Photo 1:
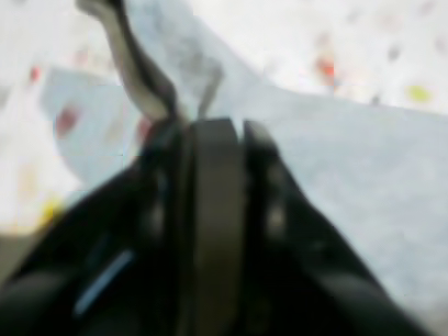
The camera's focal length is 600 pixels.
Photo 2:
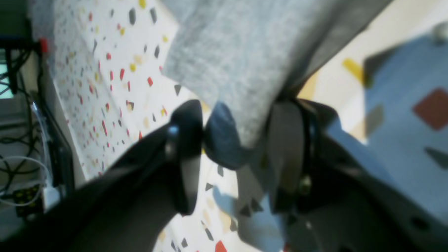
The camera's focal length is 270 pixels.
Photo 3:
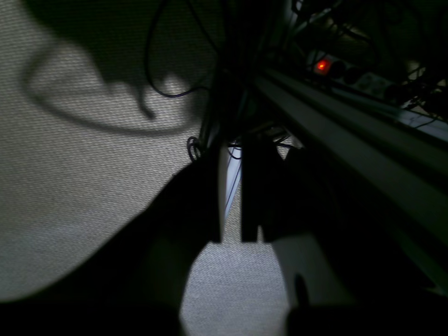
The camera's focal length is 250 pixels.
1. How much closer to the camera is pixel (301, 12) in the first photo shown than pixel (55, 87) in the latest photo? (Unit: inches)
8.3
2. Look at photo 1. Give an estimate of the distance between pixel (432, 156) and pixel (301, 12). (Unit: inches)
3.2
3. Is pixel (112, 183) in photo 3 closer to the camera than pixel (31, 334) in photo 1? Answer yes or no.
No.
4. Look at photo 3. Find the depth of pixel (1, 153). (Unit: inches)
19.4
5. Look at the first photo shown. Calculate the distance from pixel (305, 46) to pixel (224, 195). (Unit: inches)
5.8
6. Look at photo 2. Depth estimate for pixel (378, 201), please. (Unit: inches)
2.4
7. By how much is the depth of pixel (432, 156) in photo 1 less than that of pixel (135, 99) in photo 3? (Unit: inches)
10.5
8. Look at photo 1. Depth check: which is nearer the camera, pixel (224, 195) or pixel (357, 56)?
pixel (224, 195)
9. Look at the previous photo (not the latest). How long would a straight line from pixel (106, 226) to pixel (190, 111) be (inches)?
2.0
